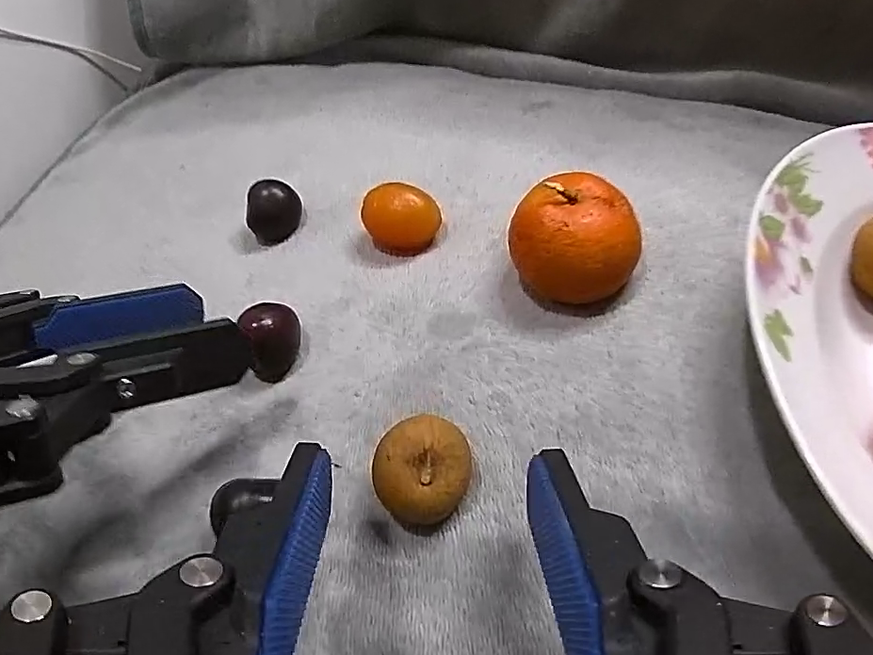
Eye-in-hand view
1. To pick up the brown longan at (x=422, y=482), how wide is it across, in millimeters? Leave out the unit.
27
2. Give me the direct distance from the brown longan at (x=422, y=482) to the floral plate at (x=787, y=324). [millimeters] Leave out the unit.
100
